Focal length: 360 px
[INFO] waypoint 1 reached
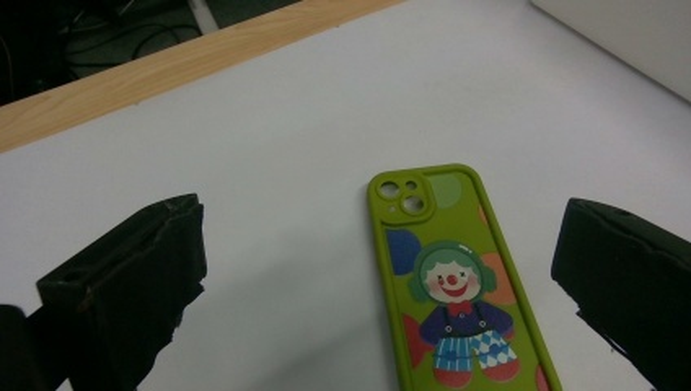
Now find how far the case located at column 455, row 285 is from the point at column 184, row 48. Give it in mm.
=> 361 millimeters
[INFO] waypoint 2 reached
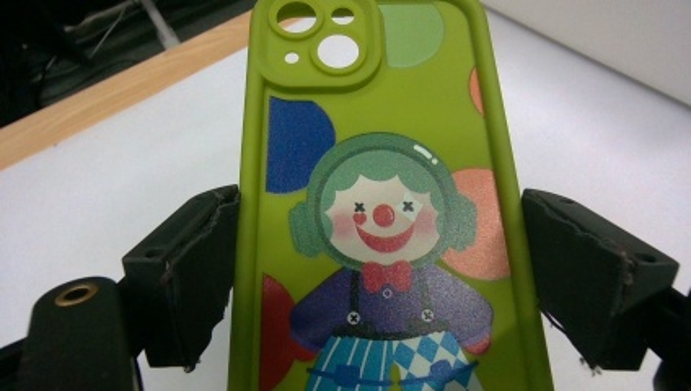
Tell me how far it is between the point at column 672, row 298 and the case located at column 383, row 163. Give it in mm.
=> 59 millimeters
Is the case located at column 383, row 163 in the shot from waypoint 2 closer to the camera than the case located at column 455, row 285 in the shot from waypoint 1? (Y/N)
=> Y
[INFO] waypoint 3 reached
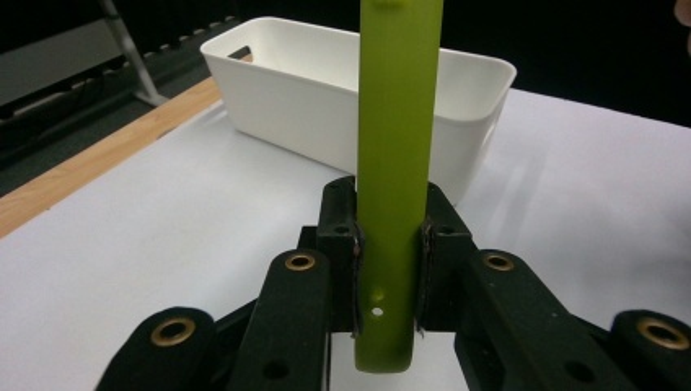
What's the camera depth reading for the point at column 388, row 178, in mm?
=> 81 millimeters
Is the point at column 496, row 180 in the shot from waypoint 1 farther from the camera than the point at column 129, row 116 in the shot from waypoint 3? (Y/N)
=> N
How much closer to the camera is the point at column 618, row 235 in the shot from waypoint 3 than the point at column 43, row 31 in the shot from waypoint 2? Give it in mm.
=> 979 millimeters
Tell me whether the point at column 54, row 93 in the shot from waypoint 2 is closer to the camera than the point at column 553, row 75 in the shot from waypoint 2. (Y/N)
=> N
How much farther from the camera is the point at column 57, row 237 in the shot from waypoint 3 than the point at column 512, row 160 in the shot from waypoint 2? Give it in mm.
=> 216 millimeters
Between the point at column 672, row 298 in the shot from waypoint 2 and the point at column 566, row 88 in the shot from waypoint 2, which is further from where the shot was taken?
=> The point at column 566, row 88 in the shot from waypoint 2
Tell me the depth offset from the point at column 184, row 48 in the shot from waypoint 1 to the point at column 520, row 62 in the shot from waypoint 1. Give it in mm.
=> -72 millimeters
